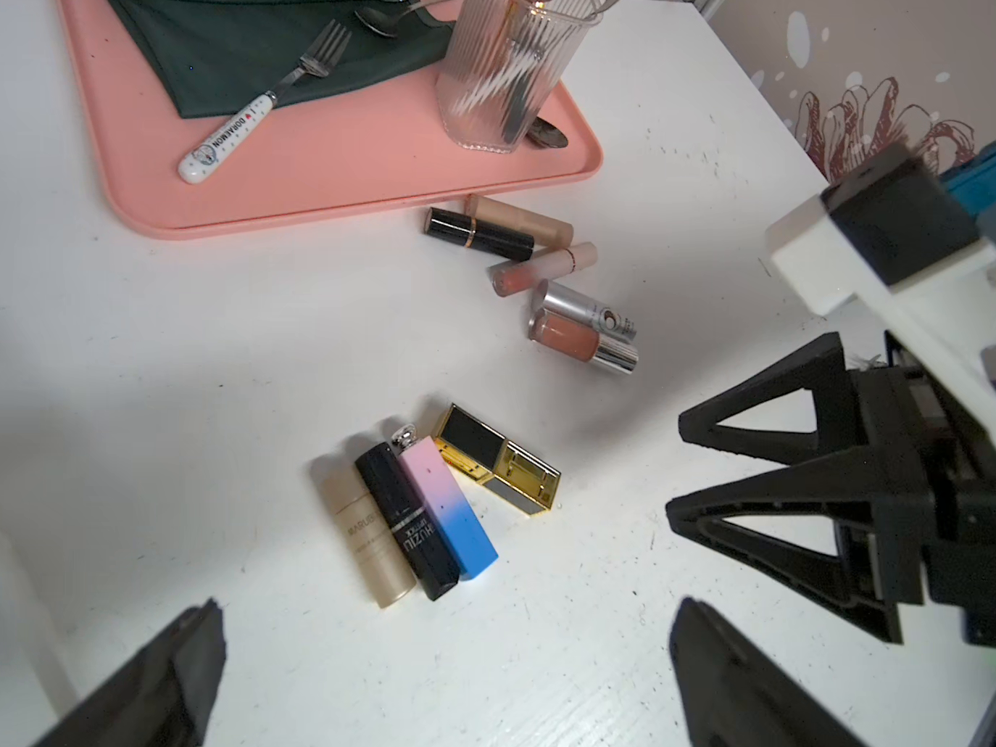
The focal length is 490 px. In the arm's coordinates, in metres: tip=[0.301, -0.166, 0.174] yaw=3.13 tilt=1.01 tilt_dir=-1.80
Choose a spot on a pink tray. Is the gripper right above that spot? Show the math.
Pink tray: at (372, 144)
Where the gripper would land: (332, 632)
Gap right in the image ≈ -0.005 m (measured parallel to the ground, though from here the point appears right of the landing spot)
Gap up in the image ≈ 0.297 m
Image right, in the arm's axes = (cos(yaw), sin(yaw)) = (cos(3.13), sin(3.13)) = (-1.000, 0.012)
Image up, in the arm's axes = (-sin(yaw), cos(yaw)) = (-0.012, -1.000)
Move = gap right × image right + gap up × image up = -0.005 × (-1.000, 0.012) + 0.297 × (-0.012, -1.000) = (0.001, -0.297) m
Target = tip + move = (0.301, -0.166) + (0.001, -0.297) = (0.302, -0.463) m
Length of the move = √(0.001² + (-0.297)²) = 0.297 m
Lined up (within 0.02 m)? 0.297 ≥ 0.02, so no
